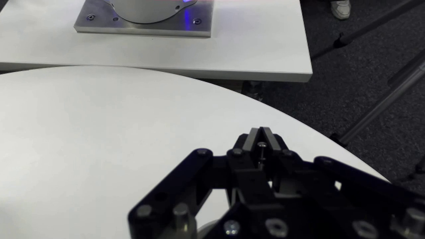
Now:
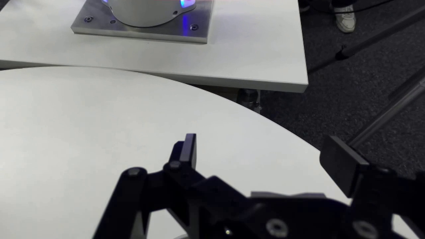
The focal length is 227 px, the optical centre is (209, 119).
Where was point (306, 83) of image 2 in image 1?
[310, 72]
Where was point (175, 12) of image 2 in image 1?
[177, 7]
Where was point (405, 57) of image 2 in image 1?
[400, 41]
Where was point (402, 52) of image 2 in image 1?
[398, 36]
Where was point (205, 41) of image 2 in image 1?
[208, 35]
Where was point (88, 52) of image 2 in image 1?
[93, 50]
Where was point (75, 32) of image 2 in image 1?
[78, 31]
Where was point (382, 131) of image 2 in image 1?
[380, 116]
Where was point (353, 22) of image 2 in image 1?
[348, 8]
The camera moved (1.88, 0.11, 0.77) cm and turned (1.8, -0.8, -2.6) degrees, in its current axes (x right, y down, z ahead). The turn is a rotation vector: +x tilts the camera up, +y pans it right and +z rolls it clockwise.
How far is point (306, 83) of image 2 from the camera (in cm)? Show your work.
Match in image 1: (310, 72)
Lens distortion: small
With the camera's turn undone = (310, 72) rotated by (-1.8, 0.8, 2.6) degrees = (315, 84)
Shift in x = 315 - 306 = 9 px, too small to triangulate
Depth ≈ 37.0 cm
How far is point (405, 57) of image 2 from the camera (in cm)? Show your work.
Match in image 1: (400, 41)
Lens distortion: small
With the camera's turn undone = (400, 41) rotated by (-1.8, 0.8, 2.6) degrees = (407, 57)
Shift in x = 407 - 405 = 2 px, too small to triangulate
Depth ≈ 134.1 cm
